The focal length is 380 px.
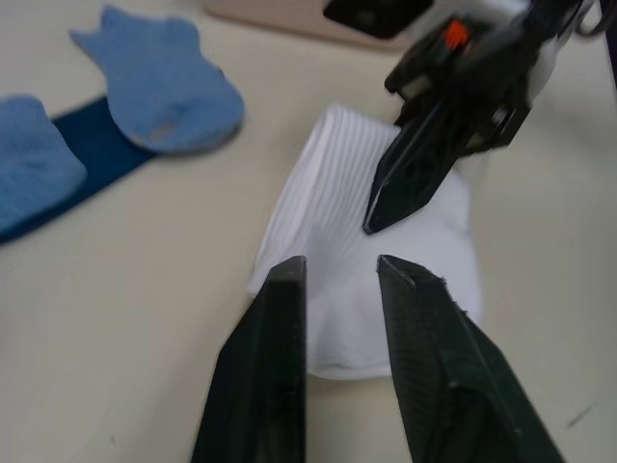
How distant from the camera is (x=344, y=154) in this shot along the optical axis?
14.9 cm

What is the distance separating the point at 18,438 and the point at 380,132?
17.4cm

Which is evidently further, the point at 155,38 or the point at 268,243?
the point at 155,38

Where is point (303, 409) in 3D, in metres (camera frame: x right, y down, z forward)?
(-0.001, 0.028, 0.061)

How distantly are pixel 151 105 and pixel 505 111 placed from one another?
208 millimetres

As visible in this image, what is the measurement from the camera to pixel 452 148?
167mm

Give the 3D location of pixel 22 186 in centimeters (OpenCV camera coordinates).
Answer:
(-14.6, -2.2, 19.4)

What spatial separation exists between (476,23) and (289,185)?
11.1 cm

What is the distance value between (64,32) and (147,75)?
0.404ft

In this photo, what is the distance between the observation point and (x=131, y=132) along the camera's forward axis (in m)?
0.23

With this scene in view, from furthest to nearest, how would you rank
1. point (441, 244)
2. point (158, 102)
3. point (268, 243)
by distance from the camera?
point (158, 102) > point (441, 244) > point (268, 243)

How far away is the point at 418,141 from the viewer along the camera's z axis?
16.0 cm

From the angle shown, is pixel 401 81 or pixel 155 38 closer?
pixel 401 81

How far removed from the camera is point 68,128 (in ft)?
0.78

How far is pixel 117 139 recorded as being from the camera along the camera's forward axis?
9.27 inches

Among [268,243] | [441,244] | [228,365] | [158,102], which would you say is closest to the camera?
[228,365]

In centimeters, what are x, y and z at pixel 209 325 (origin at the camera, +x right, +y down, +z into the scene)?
(-4.2, 4.1, 16.4)

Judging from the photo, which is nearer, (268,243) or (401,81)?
(268,243)

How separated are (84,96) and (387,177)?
0.23 meters

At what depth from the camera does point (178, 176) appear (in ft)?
0.74

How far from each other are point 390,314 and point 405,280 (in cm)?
1.1

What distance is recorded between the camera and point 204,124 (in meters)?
0.24

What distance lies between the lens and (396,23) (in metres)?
0.17
